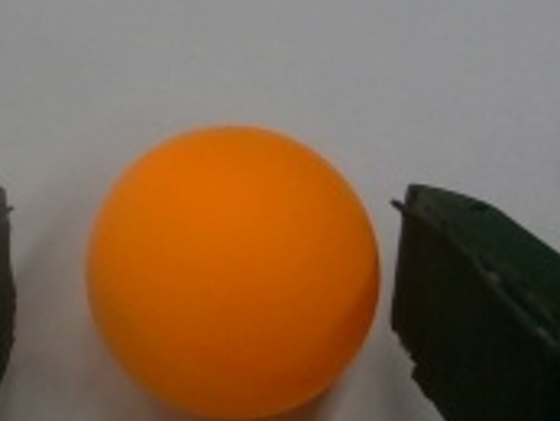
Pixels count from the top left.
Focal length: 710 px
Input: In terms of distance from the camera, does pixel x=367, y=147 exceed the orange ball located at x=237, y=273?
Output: Yep.
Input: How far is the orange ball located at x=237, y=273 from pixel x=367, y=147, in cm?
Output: Around 7.0 cm.
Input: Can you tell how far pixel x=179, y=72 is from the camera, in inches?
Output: Around 5.6 in.
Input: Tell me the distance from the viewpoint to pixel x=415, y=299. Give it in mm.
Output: Around 95 mm.
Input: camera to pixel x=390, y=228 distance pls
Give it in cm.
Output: Around 13.6 cm.
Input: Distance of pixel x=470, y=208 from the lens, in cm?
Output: Around 9.4 cm.
